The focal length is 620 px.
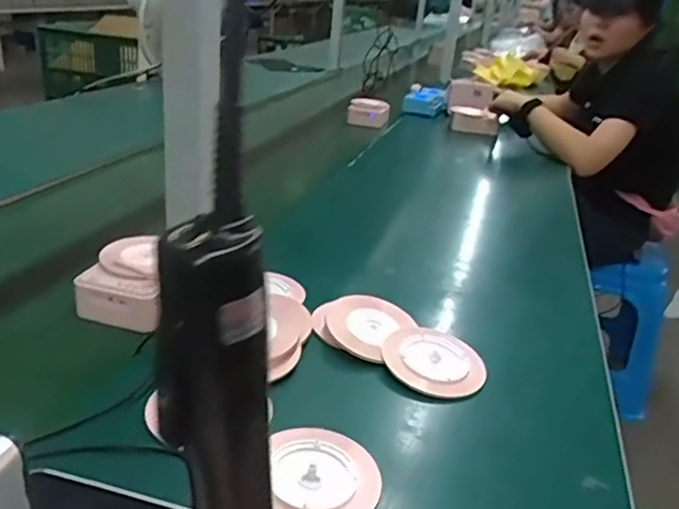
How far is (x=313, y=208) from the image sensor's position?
4.671 ft

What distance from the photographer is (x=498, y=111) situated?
1492mm

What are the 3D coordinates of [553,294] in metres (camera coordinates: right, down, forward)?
(0.259, 0.048, 0.758)

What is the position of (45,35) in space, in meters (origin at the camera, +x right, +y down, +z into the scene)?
(-1.053, -0.784, 2.210)

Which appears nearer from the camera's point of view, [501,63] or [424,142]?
[424,142]

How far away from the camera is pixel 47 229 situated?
3.114ft

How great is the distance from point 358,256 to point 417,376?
86.1 centimetres

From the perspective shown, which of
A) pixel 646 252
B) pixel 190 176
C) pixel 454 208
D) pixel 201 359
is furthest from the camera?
pixel 646 252

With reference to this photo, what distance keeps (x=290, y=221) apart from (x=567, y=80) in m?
1.545

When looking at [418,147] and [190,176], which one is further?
[418,147]

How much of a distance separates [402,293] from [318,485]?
101.0 centimetres

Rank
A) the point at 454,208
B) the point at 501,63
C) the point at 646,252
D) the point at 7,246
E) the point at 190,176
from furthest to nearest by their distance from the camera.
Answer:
the point at 501,63, the point at 646,252, the point at 454,208, the point at 7,246, the point at 190,176

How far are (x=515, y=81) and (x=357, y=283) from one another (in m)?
1.165

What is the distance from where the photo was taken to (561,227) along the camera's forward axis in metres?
1.337

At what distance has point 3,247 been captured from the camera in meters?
0.927

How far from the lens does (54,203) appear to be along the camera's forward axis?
0.946 meters

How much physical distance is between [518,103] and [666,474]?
1.097 meters

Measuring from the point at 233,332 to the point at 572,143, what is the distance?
1378mm

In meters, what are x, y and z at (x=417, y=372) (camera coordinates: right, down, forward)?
(0.073, 0.111, 0.580)

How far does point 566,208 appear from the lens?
4.325ft

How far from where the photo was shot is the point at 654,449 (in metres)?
1.705

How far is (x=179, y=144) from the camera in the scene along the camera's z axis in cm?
56.2

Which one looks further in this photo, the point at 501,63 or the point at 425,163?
the point at 501,63
